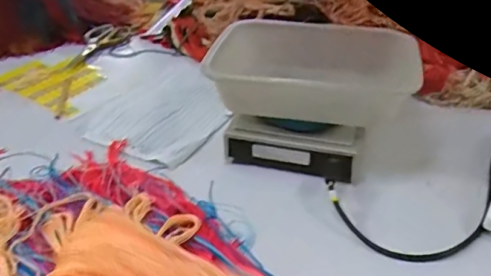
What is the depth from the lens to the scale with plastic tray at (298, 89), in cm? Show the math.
Edges: (200, 67), (422, 67)
Physical size parallel to the image plane: about 32.2 cm
Size in the image = 422 - 200 = 222 px
Focal length: about 470 px
Distance from the camera = focal length * physical size / size in the image = 470 * 32.2 / 222 = 68.2 cm
